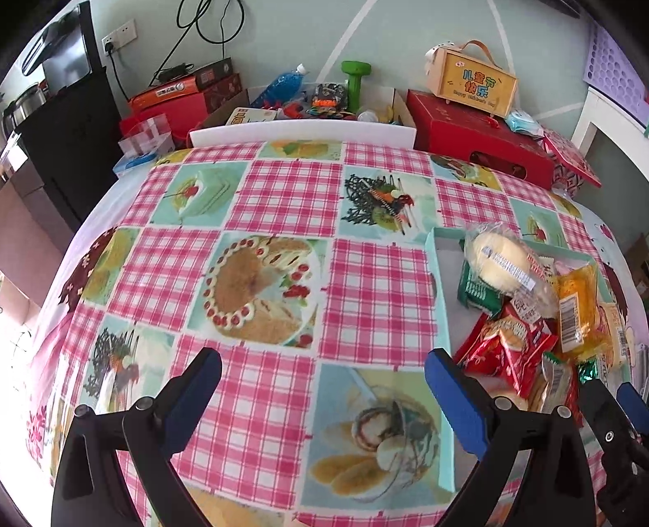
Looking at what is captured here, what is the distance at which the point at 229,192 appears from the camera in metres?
0.302

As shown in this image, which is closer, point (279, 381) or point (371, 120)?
point (279, 381)

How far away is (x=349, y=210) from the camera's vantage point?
0.284m

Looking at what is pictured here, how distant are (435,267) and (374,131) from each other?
0.891 feet

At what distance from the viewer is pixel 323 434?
5.92 inches

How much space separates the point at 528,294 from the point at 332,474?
0.635ft

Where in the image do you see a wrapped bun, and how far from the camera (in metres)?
[502,262], 0.155 metres

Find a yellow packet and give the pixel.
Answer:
(577, 309)

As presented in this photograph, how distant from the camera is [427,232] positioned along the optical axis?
26.8 cm

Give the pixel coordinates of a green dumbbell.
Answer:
(354, 77)

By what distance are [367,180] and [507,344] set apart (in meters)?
0.245

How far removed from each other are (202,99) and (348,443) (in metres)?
0.640

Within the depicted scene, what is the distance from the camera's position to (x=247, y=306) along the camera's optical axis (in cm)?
21.3

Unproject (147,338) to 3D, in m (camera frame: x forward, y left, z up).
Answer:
(0.191, 0.170, -0.069)

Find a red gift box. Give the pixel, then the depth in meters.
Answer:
[479,136], 0.379 meters

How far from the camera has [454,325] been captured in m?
0.198

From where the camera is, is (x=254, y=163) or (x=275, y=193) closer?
(x=275, y=193)

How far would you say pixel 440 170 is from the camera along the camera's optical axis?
1.056 ft

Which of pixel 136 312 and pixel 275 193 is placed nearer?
pixel 136 312

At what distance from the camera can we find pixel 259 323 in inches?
8.03

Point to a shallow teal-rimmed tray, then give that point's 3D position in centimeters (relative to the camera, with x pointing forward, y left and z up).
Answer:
[442,309], at (18.2, -9.3, -3.5)

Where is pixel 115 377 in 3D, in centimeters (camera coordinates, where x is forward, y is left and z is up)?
(16.5, 20.5, -10.7)
